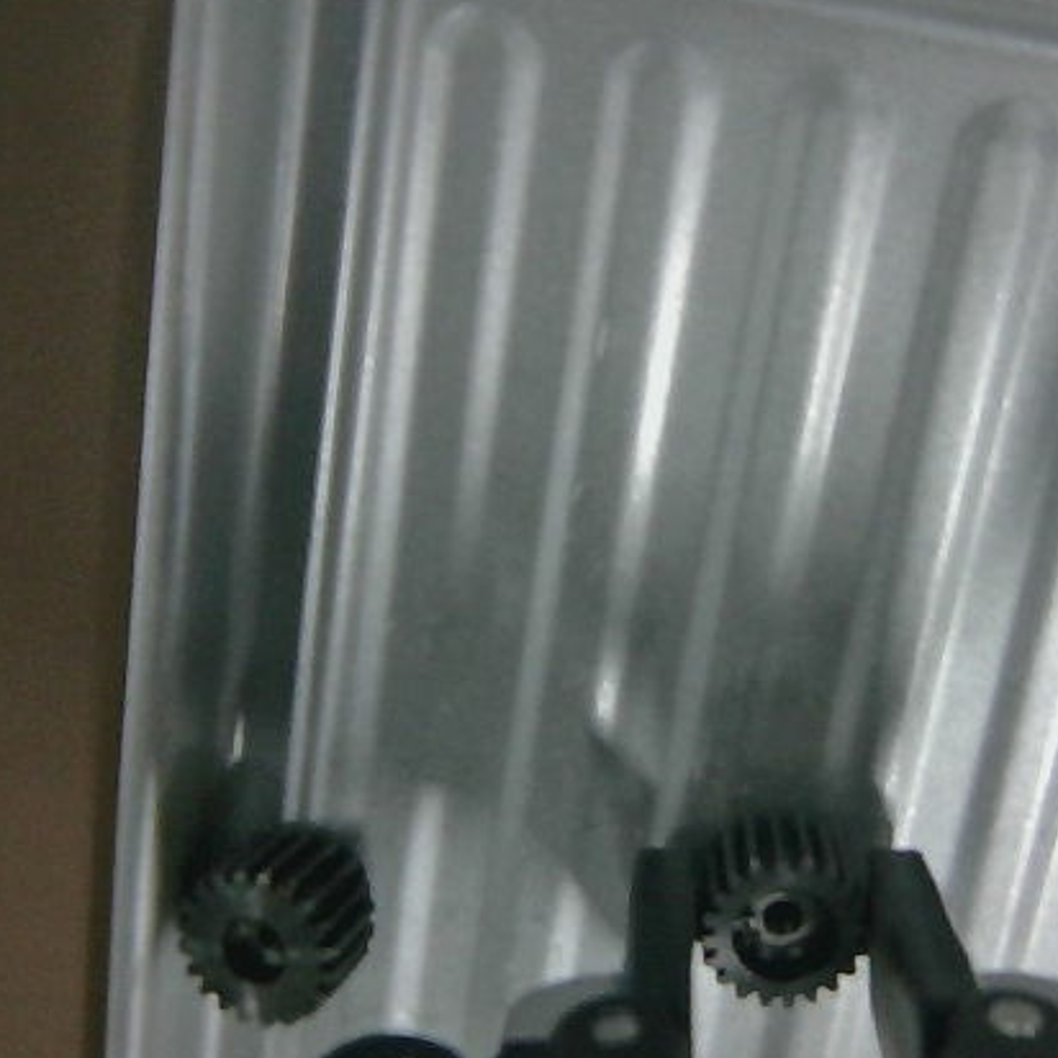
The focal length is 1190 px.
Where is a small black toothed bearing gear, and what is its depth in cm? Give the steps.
Pixel: (278, 920)
Edge pixels: (236, 858), (328, 994)
Apparent span = √((328 - 236)² + (994 - 858)²) = 164 px
Physical span ≈ 2.0 cm
Distance = focal length × physical span / apparent span = 1190 × 2.0 / 164 = 14.5 cm
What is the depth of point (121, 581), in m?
0.15
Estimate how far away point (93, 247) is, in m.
0.14
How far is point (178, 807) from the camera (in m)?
0.15
